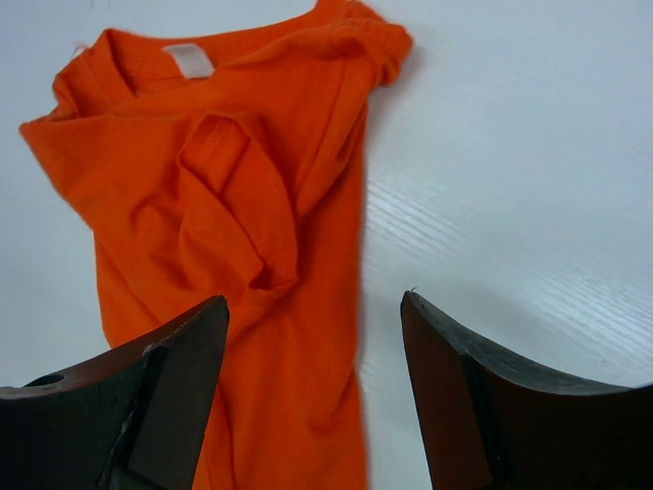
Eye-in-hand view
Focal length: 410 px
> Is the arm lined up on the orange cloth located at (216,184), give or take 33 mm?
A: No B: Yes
A
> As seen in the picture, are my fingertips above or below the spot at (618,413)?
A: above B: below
A
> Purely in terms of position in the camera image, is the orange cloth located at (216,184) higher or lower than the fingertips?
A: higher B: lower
A
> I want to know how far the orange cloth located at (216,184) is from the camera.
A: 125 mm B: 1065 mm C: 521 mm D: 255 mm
D
